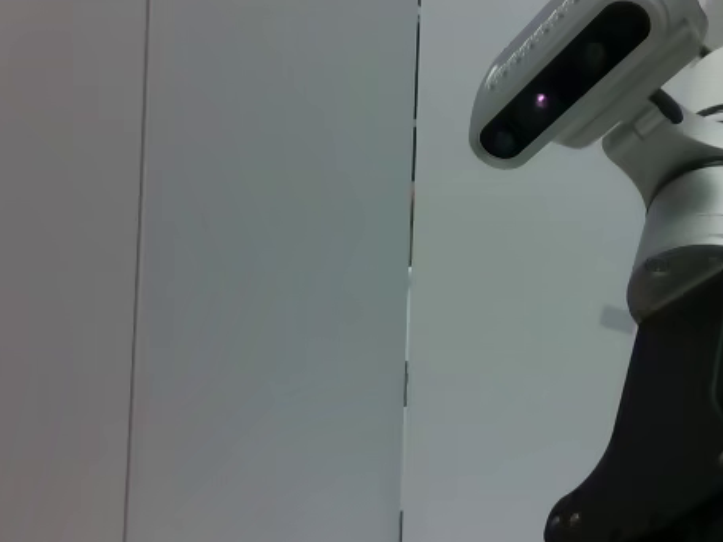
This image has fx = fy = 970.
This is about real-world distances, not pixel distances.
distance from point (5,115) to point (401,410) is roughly 53.9 cm
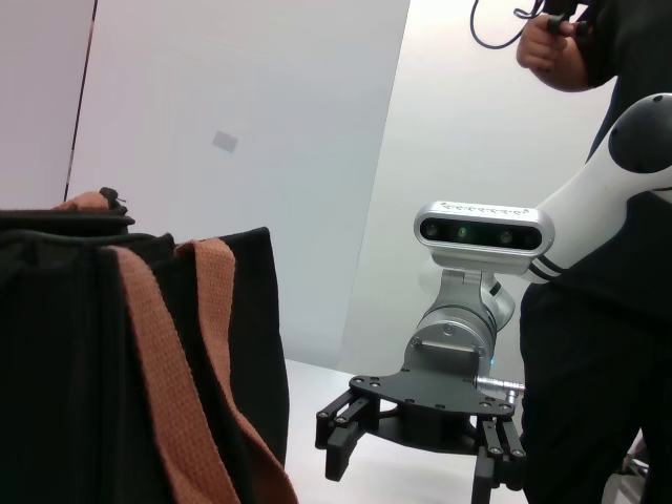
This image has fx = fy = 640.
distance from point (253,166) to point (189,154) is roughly 8.7 cm
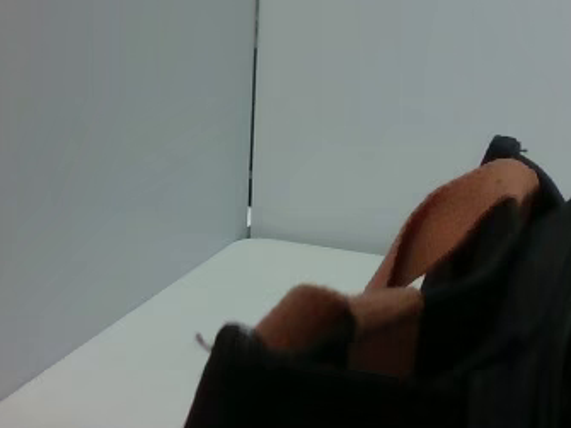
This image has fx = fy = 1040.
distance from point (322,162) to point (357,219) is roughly 5.8 cm
